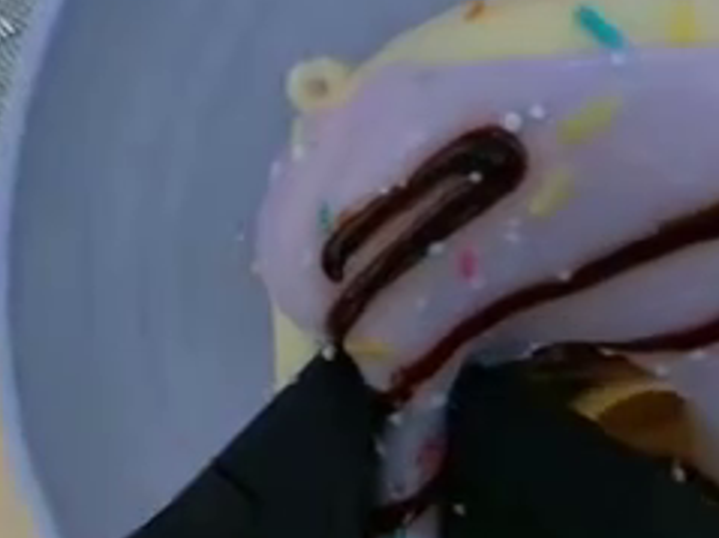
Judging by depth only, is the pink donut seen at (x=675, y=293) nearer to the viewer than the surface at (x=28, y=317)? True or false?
True.

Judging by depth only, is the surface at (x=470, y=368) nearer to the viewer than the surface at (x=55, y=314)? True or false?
True.

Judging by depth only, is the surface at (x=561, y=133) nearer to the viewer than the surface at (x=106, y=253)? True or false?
True.

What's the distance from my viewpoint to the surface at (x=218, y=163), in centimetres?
14

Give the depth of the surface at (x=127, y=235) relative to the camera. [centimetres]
14

